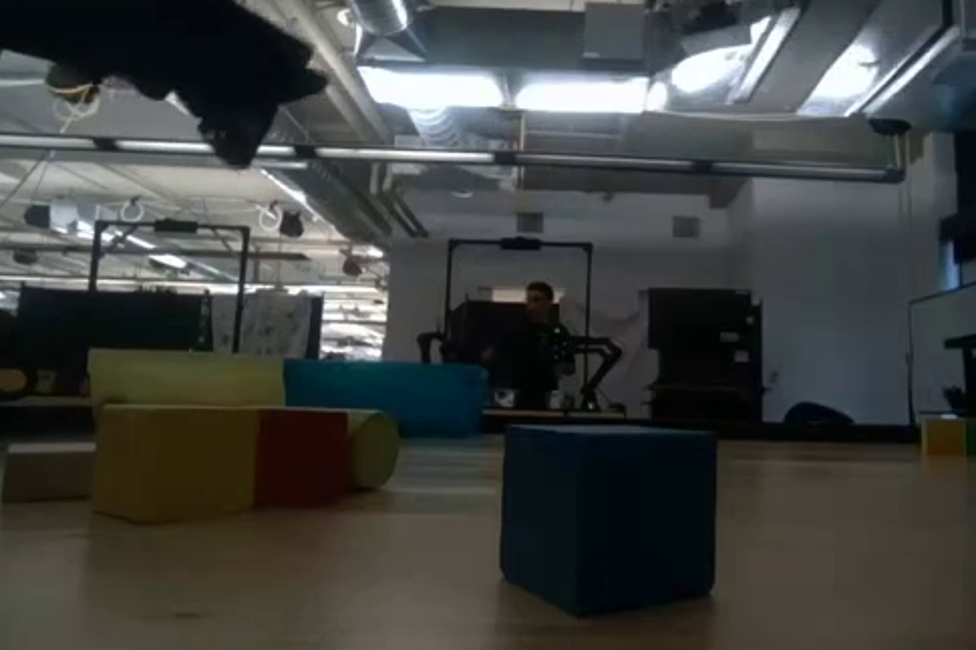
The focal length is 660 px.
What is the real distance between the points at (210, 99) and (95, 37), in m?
0.056
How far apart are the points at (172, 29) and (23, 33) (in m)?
0.100
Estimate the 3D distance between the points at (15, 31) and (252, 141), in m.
0.128
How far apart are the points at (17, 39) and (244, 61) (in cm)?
13.6
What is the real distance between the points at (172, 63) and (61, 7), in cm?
6.7
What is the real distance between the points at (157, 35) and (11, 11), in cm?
9.7
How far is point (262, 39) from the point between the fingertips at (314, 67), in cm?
2.8
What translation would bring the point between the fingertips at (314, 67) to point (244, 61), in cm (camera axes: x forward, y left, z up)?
-1.6, 3.0, -0.4
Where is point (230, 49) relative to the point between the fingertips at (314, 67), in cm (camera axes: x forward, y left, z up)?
-2.2, 3.4, 0.0
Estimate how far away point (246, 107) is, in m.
0.377
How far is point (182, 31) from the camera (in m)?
0.331
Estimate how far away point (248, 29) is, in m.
0.341
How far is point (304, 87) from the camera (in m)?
0.365
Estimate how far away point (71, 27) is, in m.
0.345
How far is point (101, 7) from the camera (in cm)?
33.9
